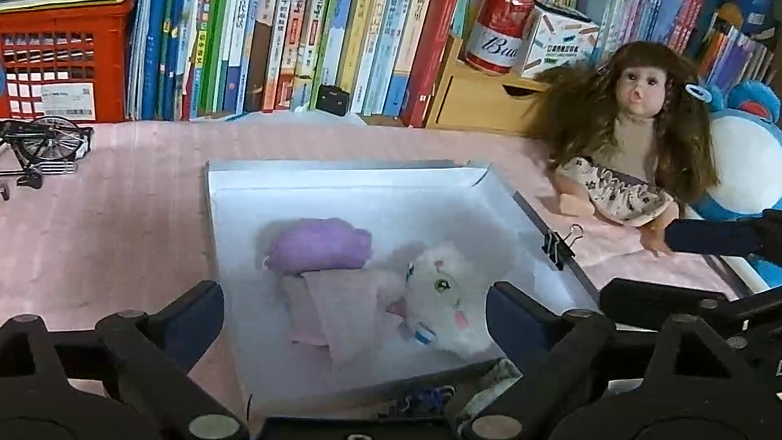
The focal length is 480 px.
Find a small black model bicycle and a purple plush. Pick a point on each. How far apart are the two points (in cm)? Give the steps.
Small black model bicycle: at (46, 144), depth ≈ 39.5 cm
Purple plush: at (316, 243), depth ≈ 31.7 cm
Difference across the image ≈ 28.2 cm
Depth difference = 39.5 − 31.7 = 7.8 cm
Distance = √(difference across the image² + depth difference²) = √(28.2² + 7.8²) = 29.3 cm
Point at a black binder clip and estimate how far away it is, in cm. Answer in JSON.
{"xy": [556, 249], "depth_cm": 41.2}
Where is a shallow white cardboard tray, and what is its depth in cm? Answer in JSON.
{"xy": [413, 208], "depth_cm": 46.4}
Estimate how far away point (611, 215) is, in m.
0.53
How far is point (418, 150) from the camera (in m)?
0.57
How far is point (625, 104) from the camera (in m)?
0.53
